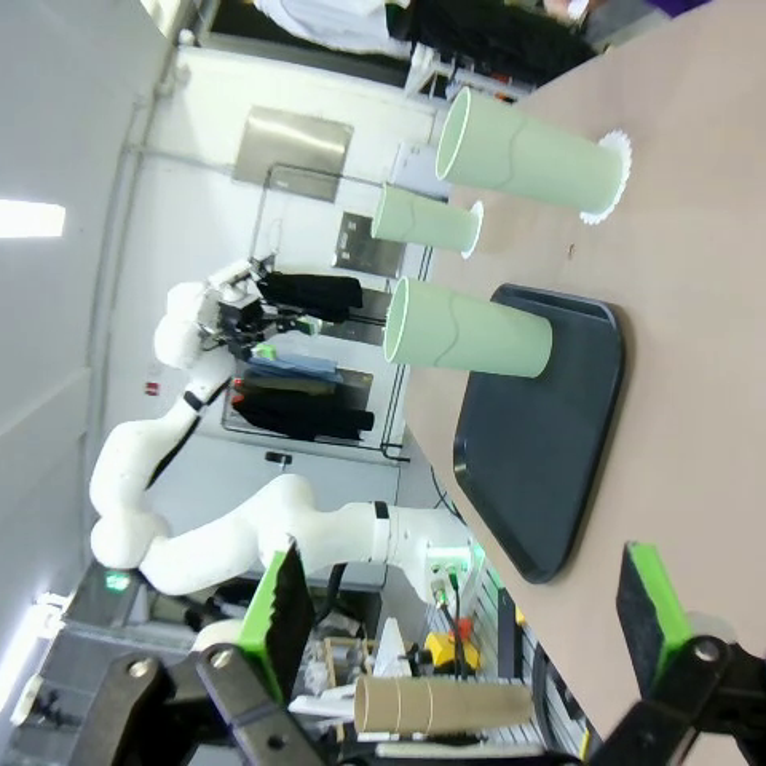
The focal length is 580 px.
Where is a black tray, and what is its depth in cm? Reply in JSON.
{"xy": [529, 447], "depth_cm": 59.2}
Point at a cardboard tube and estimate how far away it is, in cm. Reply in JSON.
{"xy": [401, 706], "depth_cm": 69.6}
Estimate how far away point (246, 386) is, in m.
4.04
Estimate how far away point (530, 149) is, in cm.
46.2
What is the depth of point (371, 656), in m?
3.46
